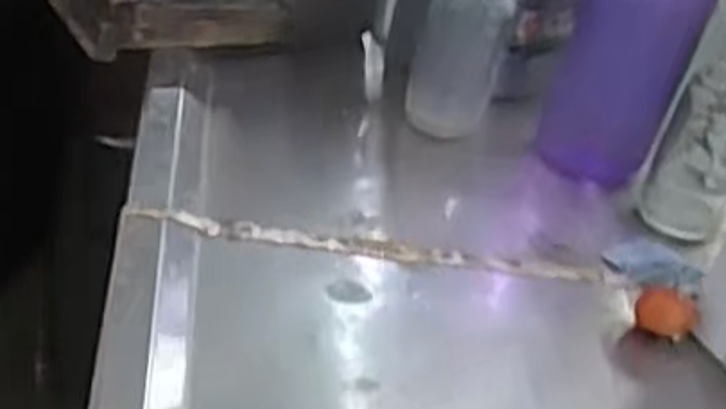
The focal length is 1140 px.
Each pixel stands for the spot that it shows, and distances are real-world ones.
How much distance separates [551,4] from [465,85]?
3.84 inches

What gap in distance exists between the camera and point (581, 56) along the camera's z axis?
77.0 cm

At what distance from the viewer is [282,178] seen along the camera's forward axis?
0.75m

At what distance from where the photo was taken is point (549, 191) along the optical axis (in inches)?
30.39

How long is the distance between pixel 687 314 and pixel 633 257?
0.07 metres

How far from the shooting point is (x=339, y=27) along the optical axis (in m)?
0.86

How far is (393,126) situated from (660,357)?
9.32 inches

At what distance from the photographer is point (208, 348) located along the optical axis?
63.0 cm

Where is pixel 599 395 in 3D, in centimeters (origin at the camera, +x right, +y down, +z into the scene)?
(12.7, 10.5, 64.6)

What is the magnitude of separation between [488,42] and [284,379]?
27.4 cm

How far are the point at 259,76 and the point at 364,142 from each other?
0.355ft

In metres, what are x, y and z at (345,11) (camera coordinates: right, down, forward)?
(-0.015, -0.142, 0.866)

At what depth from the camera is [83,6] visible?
2.555ft

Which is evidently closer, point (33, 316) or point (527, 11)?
point (527, 11)

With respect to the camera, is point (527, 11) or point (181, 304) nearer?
point (181, 304)

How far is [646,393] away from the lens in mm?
645

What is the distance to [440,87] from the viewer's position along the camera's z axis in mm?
783

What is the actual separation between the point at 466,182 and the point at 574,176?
6.7 cm

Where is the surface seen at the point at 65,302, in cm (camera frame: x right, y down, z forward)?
(-40.6, 13.2, 152.5)

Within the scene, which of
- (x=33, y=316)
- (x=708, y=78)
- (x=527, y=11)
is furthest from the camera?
(x=33, y=316)

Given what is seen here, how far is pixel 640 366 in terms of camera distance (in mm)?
646

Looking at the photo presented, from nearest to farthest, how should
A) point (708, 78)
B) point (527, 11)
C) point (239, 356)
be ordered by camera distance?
point (239, 356)
point (708, 78)
point (527, 11)

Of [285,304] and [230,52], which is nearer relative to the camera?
[285,304]
